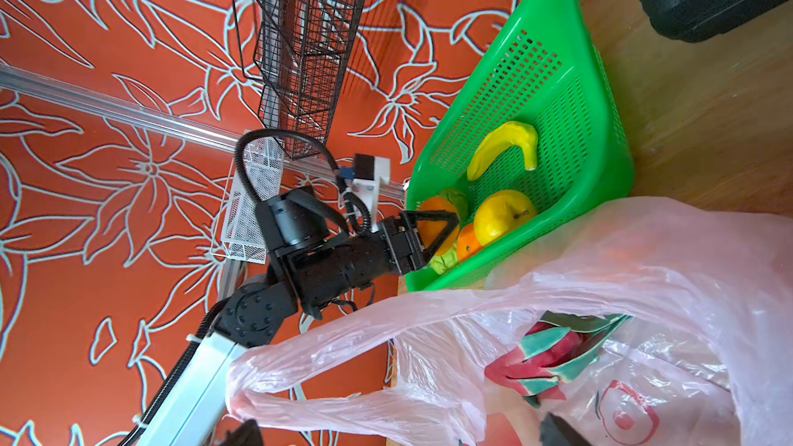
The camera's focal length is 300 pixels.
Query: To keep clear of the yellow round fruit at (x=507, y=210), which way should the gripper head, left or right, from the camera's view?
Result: left
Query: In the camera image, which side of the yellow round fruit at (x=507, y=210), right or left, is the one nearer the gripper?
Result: left
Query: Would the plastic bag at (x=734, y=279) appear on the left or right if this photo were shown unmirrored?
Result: right
